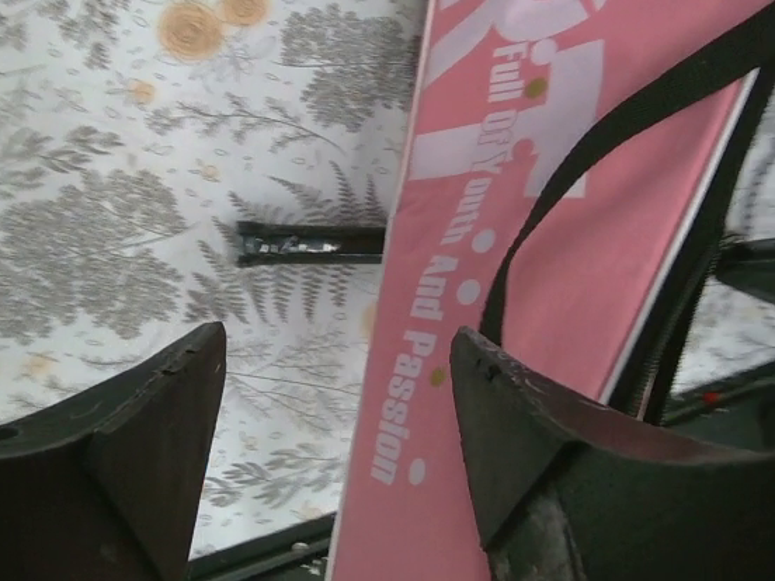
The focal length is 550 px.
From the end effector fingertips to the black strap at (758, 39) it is twenty-one centimetres.
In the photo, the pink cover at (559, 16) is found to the right of the gripper.
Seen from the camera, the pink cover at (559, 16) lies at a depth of twenty-seven centimetres.
